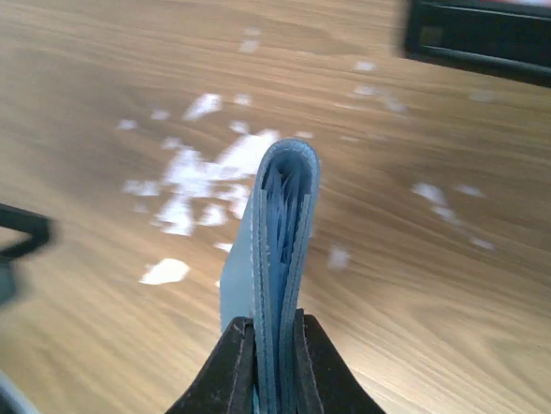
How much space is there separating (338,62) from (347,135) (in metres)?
0.047

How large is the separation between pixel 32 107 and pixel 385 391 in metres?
0.382

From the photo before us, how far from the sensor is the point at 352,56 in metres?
0.219

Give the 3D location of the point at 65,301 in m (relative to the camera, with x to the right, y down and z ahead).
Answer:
(-0.169, 0.076, 0.289)

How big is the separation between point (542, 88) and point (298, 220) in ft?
0.523

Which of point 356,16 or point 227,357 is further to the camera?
point 356,16

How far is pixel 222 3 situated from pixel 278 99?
95mm

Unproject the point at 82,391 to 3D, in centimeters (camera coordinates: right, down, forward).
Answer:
(-14.5, 13.9, 26.9)

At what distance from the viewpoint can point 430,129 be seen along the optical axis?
0.194 metres

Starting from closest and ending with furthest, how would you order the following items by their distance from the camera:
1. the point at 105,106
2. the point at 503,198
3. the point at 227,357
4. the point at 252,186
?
1. the point at 227,357
2. the point at 503,198
3. the point at 252,186
4. the point at 105,106

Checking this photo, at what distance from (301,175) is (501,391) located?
0.149m

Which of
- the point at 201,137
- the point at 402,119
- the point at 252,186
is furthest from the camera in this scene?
the point at 201,137

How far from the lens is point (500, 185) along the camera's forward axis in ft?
0.582

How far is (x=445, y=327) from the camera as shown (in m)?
0.178

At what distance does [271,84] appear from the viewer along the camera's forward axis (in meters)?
0.239

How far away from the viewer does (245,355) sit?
2.83 inches

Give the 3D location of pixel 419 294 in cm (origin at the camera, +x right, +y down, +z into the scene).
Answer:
(7.3, 4.4, 18.5)

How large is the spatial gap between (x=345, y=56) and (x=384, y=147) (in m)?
0.062

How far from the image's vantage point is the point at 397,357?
185 millimetres

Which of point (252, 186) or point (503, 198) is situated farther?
point (252, 186)

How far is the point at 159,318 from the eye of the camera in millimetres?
249

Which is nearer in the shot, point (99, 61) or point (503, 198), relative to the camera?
point (503, 198)

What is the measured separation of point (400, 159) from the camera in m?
0.198
